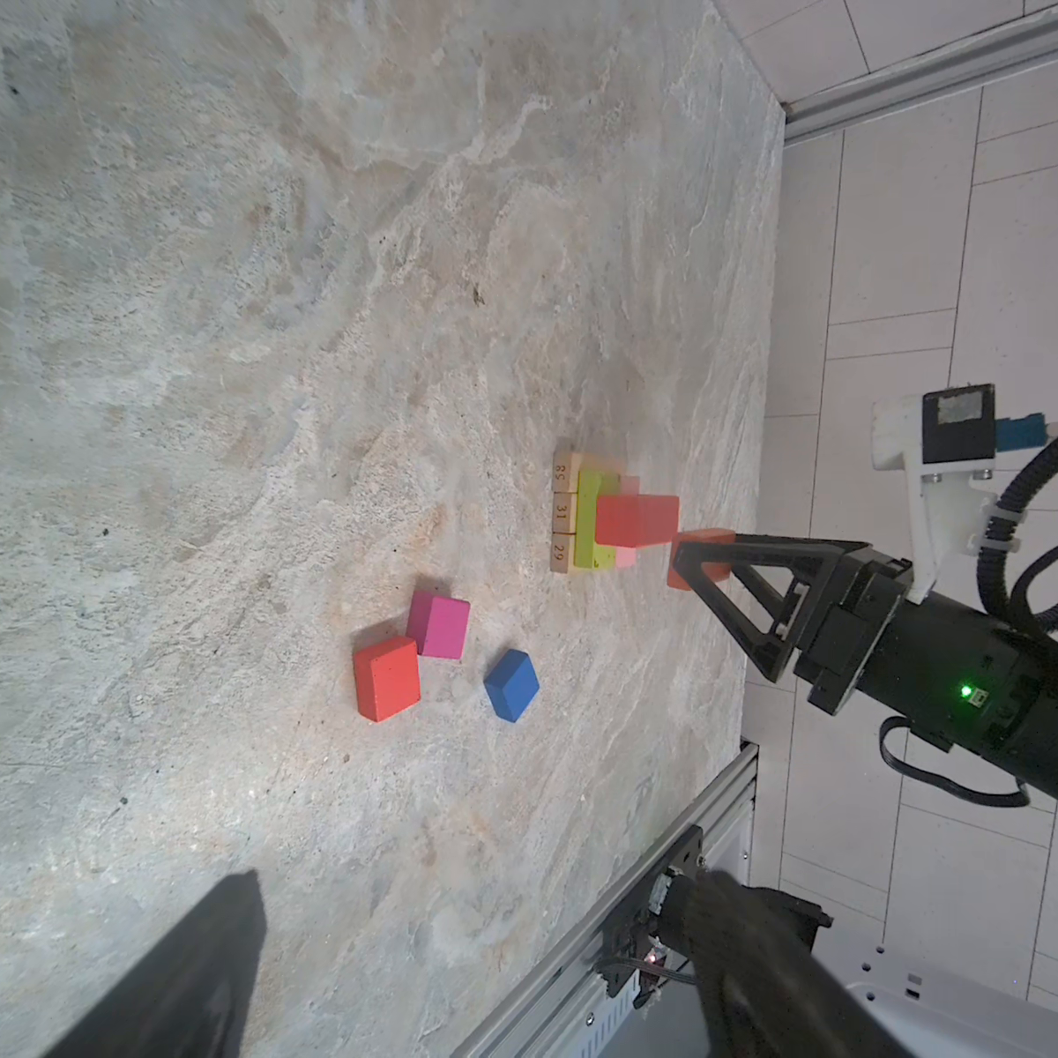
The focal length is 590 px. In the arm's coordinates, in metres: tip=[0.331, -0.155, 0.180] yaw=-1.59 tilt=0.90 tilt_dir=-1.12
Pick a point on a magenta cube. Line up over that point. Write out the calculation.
Magenta cube: at (439, 614)
Spot straight below the gripper: (99, 687)
Offset right in the image ≈ 0.150 m
Offset up in the image ≈ 0.005 m
Image right, in the arm's axes = (cos(yaw), sin(yaw)) = (cos(-1.59), sin(-1.59)) = (-0.019, -1.000)
Image up, in the arm's axes = (-sin(yaw), cos(yaw)) = (1.000, -0.019)
Move = offset right × image right + offset up × image up = 0.150 × (-0.019, -1.000) + 0.005 × (1.000, -0.019) = (0.002, -0.150) m
New position = tip + move = (0.331, -0.155) + (0.002, -0.150) = (0.333, -0.305) m
Length of the move = √(0.002² + (-0.150)²) = 0.150 m
Lined up to begin with (within 0.02 m)? 0.150 ≥ 0.02, so no
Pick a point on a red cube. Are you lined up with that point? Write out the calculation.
Red cube: at (386, 666)
Spot straight below the gripper: (99, 687)
Offset right in the image ≈ 0.115 m
Offset up in the image ≈ -0.014 m (as if seen from straight overhead; perspective puts the point's pixel above the landing spot)
Image right, in the arm's axes = (cos(yaw), sin(yaw)) = (cos(-1.59), sin(-1.59)) = (-0.019, -1.000)
Image up, in the arm's axes = (-sin(yaw), cos(yaw)) = (1.000, -0.019)
Move = offset right × image right + offset up × image up = 0.115 × (-0.019, -1.000) + (-0.014) × (1.000, -0.019) = (-0.016, -0.115) m
New position = tip + move = (0.331, -0.155) + (-0.016, -0.115) = (0.315, -0.270) m
Length of the move = √((-0.016)² + (-0.115)²) = 0.116 m
Lined up (within 0.02 m)? 0.116 ≥ 0.02, so no
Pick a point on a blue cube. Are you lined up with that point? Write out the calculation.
Blue cube: at (510, 681)
Spot straight below the gripper: (99, 687)
Offset right in the image ≈ 0.213 m
Offset up in the image ≈ -0.042 m
Image right, in the arm's axes = (cos(yaw), sin(yaw)) = (cos(-1.59), sin(-1.59)) = (-0.019, -1.000)
Image up, in the arm's axes = (-sin(yaw), cos(yaw)) = (1.000, -0.019)
Move = offset right × image right + offset up × image up = 0.213 × (-0.019, -1.000) + (-0.042) × (1.000, -0.019) = (-0.046, -0.212) m
New position = tip + move = (0.331, -0.155) + (-0.046, -0.212) = (0.285, -0.367) m
Length of the move = √((-0.046)² + (-0.212)²) = 0.217 m
Lined up (within 0.02 m)? 0.217 ≥ 0.02, so no
